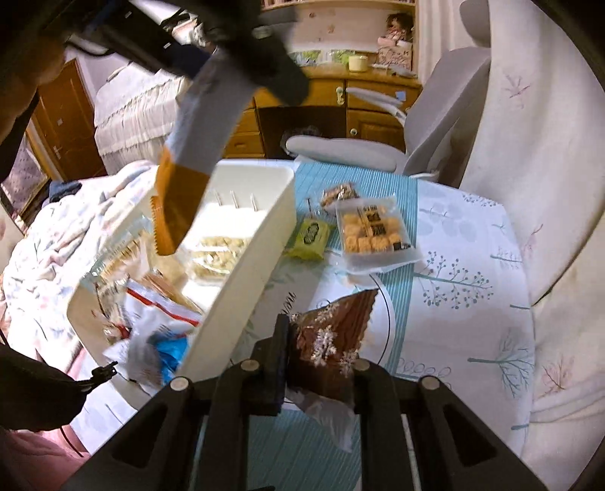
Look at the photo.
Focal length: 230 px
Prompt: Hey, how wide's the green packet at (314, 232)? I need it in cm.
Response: 4.1 centimeters

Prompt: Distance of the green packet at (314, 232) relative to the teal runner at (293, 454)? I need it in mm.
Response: 265 millimeters

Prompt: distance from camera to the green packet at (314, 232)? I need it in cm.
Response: 30.5 centimeters

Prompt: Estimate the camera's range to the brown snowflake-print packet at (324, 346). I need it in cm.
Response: 8.6 centimeters

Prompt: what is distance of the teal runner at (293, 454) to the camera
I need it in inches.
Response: 6.6 inches

